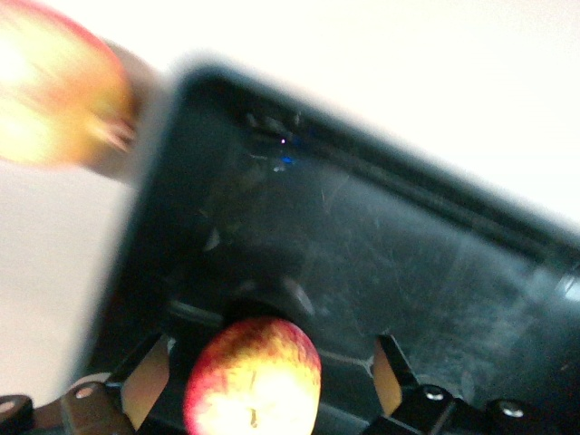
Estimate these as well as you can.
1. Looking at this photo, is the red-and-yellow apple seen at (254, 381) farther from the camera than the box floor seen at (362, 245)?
no
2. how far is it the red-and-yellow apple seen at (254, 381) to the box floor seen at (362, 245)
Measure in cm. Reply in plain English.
The distance is about 10.1 cm.
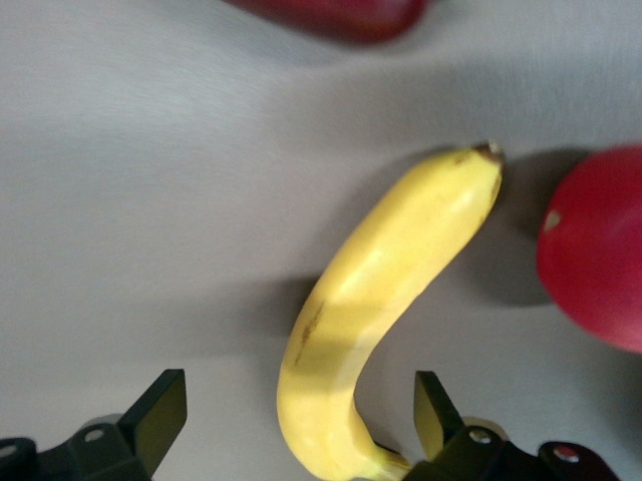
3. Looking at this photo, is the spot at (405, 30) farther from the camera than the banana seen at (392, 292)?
no
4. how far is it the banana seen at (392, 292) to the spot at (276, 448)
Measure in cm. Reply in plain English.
The distance is about 14.2 cm.
